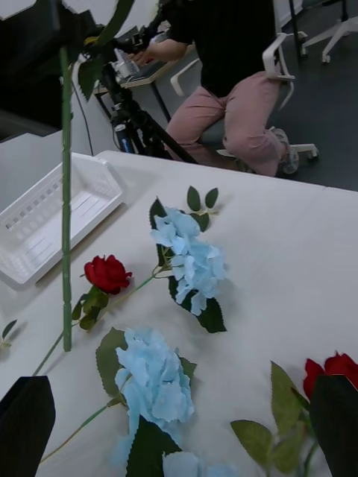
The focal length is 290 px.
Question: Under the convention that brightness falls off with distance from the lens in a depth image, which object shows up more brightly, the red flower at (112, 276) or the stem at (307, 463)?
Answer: The stem

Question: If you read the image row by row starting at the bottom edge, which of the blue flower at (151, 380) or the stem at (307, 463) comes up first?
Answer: The stem

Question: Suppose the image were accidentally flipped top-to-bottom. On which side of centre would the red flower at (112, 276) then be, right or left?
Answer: Left

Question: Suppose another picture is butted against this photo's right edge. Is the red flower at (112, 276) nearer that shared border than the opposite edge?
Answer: No

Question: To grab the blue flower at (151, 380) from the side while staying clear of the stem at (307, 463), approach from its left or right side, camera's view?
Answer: Left

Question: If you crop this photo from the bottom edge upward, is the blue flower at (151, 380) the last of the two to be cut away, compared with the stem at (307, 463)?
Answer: Yes

